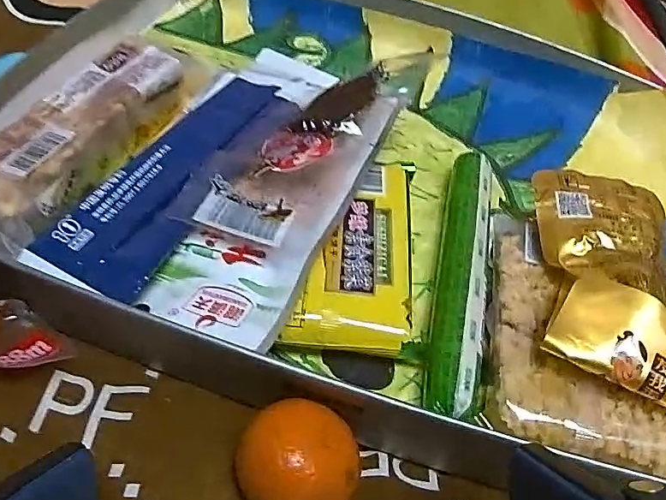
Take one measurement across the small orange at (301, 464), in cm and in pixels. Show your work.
Actual size ≈ 3.2 cm
Edge pixels: (240, 441), (355, 485)
Size in pixels = √((355 - 240)² + (485 - 441)²) = 123 px
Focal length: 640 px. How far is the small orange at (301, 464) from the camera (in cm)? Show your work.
Depth = focal length × actual size / size in pixels = 640 × 3.2 / 123 = 16.7 cm
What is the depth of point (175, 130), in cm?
24.8
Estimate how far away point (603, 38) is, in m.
0.371
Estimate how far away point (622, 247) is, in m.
0.211
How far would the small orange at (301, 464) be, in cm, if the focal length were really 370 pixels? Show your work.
Depth = focal length × actual size / size in pixels = 370 × 3.2 / 123 = 9.6 cm
